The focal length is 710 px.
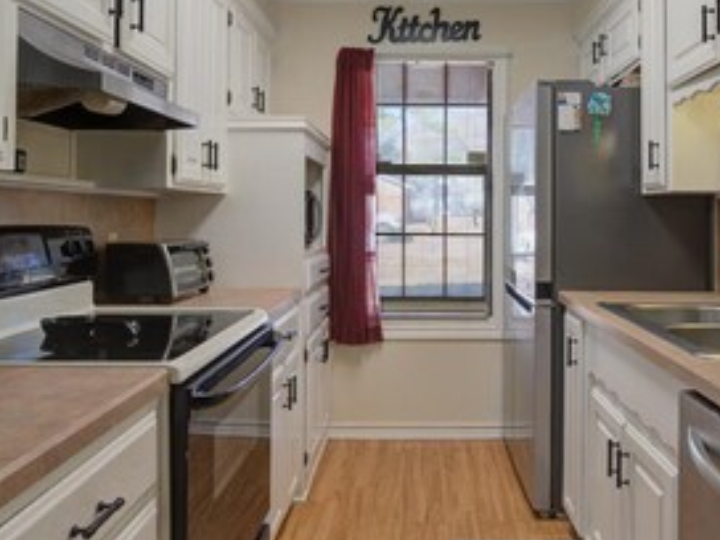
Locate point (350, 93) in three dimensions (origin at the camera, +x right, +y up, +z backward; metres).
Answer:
(-0.04, 1.00, -3.96)

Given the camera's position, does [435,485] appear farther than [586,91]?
Yes

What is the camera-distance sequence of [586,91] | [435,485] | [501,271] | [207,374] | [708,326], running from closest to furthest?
[207,374]
[708,326]
[586,91]
[435,485]
[501,271]

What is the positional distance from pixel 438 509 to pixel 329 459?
83 cm

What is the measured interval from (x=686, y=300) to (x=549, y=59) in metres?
1.95

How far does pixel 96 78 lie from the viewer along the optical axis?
174 cm

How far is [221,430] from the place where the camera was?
1.80 m

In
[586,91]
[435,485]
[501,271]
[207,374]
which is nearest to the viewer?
[207,374]

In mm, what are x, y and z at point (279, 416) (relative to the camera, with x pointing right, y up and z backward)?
(-278, -523, -2681)

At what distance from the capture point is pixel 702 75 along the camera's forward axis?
2.21 metres

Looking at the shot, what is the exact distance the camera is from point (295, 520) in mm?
3049

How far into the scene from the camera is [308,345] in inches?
129

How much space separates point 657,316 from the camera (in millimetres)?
2423

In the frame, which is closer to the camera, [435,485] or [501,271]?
[435,485]

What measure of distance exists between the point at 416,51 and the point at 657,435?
9.40 ft

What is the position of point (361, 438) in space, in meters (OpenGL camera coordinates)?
(0.03, -0.93, -4.11)

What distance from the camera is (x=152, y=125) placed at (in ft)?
7.72

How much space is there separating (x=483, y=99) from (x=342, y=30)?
0.93 meters

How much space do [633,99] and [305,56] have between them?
2.02m

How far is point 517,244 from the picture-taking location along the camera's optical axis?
3.44m

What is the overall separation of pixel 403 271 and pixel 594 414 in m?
2.02

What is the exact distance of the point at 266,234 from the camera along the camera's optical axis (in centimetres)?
321

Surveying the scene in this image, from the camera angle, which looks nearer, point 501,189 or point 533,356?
point 533,356
